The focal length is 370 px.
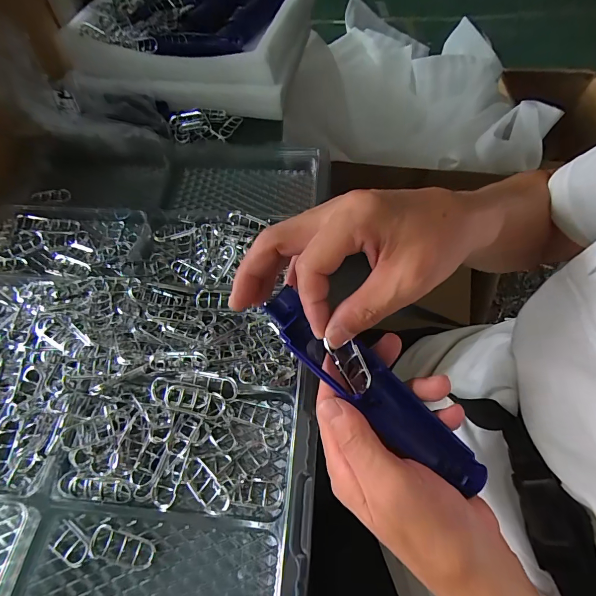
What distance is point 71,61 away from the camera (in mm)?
589

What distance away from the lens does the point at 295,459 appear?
29.4 cm

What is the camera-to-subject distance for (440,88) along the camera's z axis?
1.004 meters

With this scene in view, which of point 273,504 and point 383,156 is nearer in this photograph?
point 273,504

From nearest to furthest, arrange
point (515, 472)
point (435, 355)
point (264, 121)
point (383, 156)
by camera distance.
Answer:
point (515, 472) → point (435, 355) → point (264, 121) → point (383, 156)

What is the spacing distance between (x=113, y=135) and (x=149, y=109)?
0.074 m

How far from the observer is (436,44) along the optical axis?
2312 millimetres

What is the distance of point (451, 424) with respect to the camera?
0.239 meters

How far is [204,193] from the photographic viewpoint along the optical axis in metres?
0.490

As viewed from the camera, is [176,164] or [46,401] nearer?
[46,401]

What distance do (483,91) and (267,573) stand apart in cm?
119.6

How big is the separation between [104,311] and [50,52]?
0.469 m

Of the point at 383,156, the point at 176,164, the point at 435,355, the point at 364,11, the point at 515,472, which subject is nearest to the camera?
the point at 515,472

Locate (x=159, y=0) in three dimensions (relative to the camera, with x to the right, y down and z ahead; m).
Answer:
(-0.239, -0.512, 0.629)

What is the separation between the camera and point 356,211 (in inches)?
8.08

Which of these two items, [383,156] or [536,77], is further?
[536,77]

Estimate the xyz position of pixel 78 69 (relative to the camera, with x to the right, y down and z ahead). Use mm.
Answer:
(-355, -370, 591)

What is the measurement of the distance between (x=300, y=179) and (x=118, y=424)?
357mm

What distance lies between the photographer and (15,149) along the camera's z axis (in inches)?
20.86

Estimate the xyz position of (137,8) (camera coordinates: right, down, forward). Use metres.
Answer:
(-0.271, -0.489, 0.618)

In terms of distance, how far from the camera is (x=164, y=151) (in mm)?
509

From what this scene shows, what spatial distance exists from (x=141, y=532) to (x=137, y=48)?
662 millimetres

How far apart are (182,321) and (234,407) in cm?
10.0
